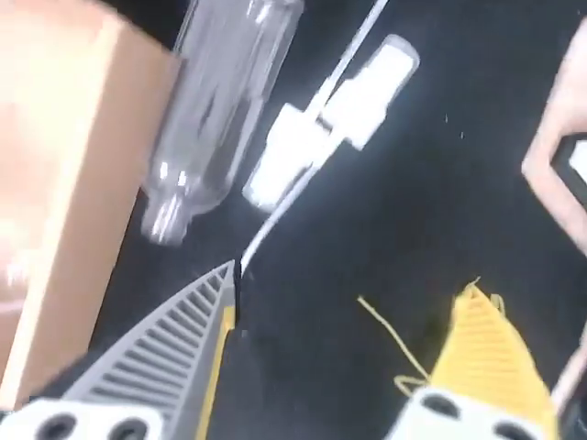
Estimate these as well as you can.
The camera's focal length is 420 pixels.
lens-to-spot at (256, 16) distance: 19 cm
distance camera to the spot at (267, 50): 19 cm
distance the spot at (256, 16) to the spot at (543, 37): 13 cm
the spot at (564, 292) camera distance: 18 cm
viewer distance to the spot at (543, 37): 18 cm
